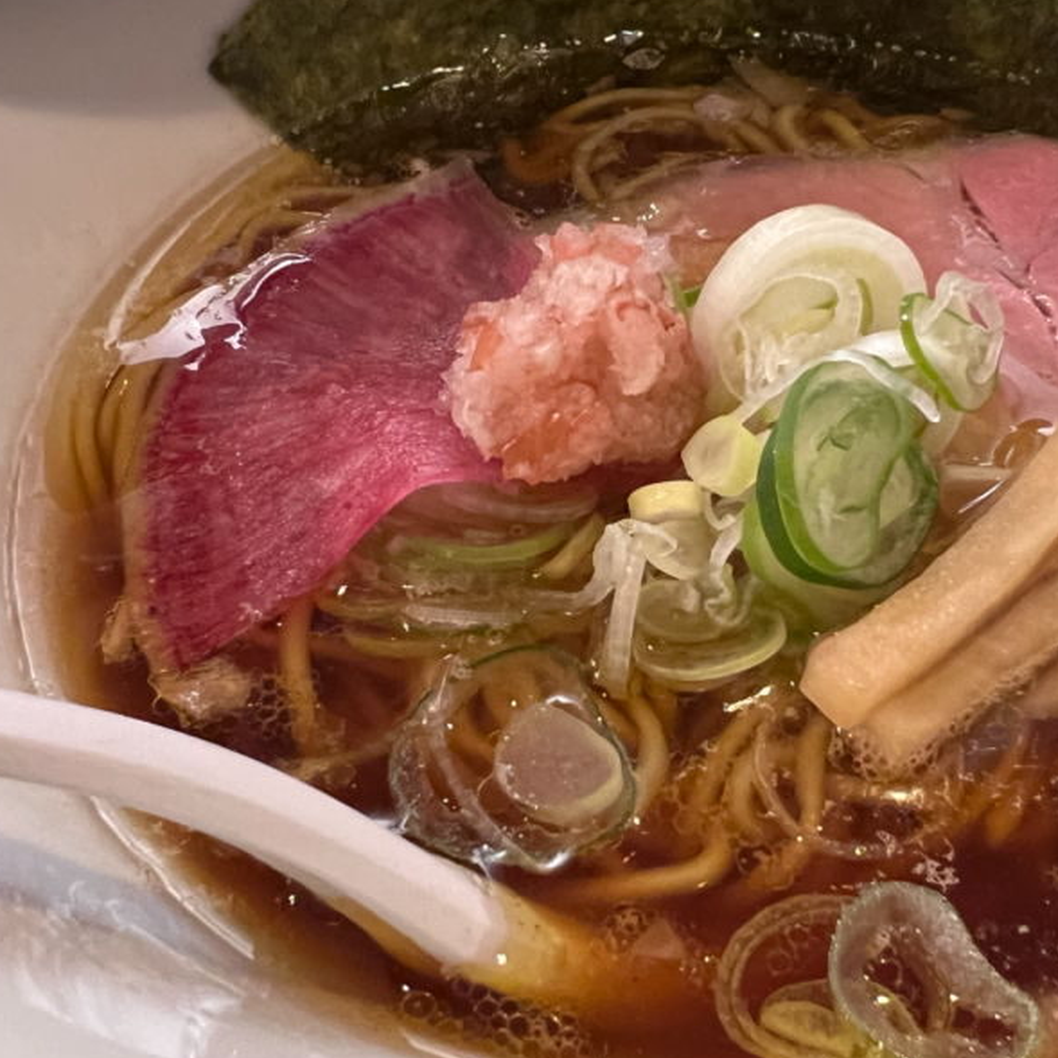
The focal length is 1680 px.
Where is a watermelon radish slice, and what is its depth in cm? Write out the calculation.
Location: (311, 412)
Opposite edges: (142, 647), (480, 184)
Size in pixels = √((480 - 142)² + (647 - 184)²) = 573 px
Real size ≈ 6.7 cm
Depth = focal length × real size / size in pixels = 1680 × 6.7 / 573 = 19.6 cm
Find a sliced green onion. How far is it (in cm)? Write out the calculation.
Location: (518, 769)
Opposite edges: (390, 762), (631, 767)
Size in pixels = √((631 - 390)² + (767 - 762)²) = 241 px
Real size ≈ 2.5 cm
Depth = focal length × real size / size in pixels = 1680 × 2.5 / 241 = 17.4 cm
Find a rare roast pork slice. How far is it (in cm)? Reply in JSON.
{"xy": [1022, 248], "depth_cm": 21.7}
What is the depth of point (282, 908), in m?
0.17
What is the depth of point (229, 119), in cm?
22.0
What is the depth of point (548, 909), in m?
0.17
